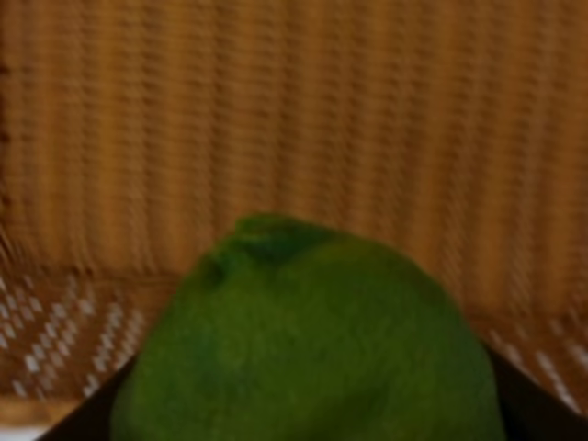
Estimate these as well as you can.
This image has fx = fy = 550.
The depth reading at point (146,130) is 215 mm.
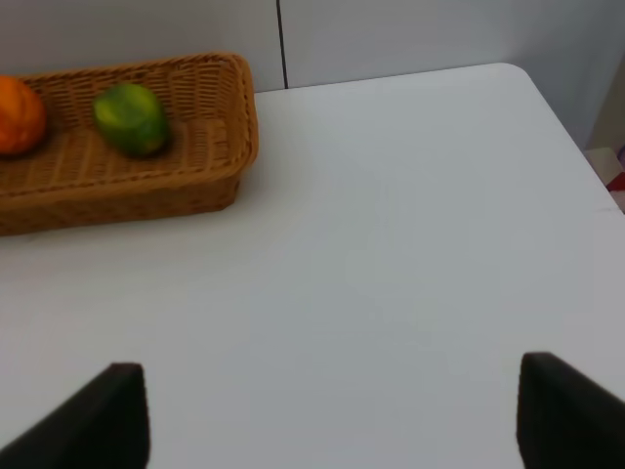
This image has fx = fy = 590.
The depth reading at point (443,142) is 585 mm.
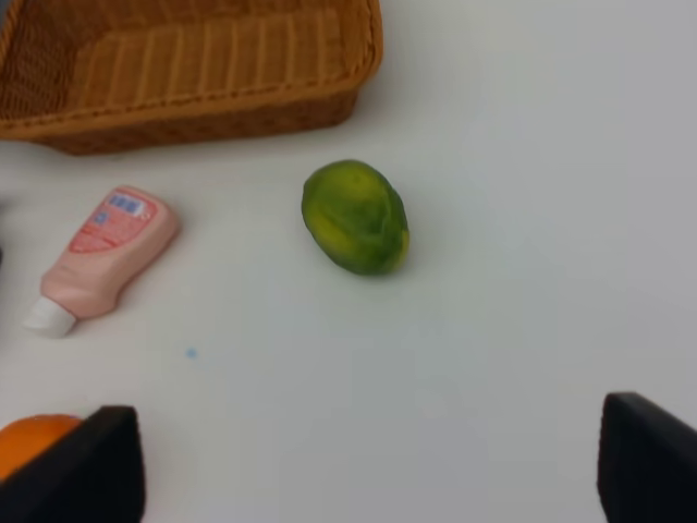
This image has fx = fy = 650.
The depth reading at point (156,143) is 509 mm.
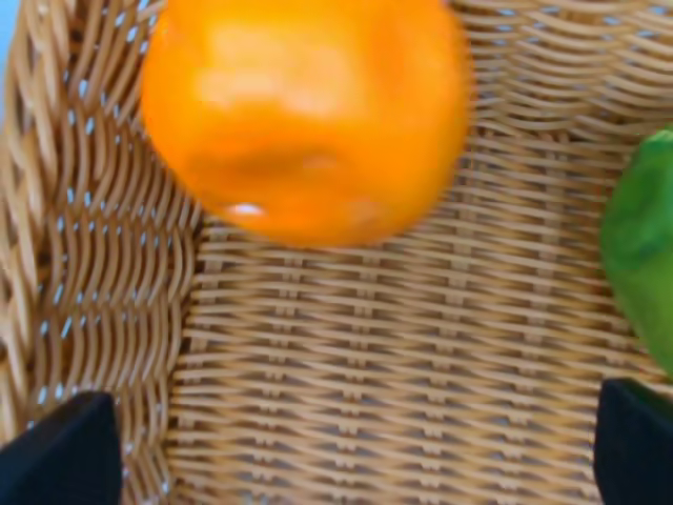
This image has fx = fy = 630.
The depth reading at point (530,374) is 211 mm.
